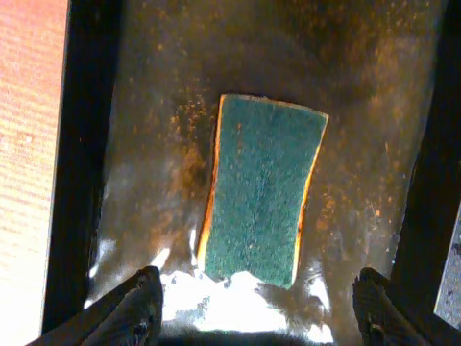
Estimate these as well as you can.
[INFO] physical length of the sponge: 0.085 meters
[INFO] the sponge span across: 0.045 meters
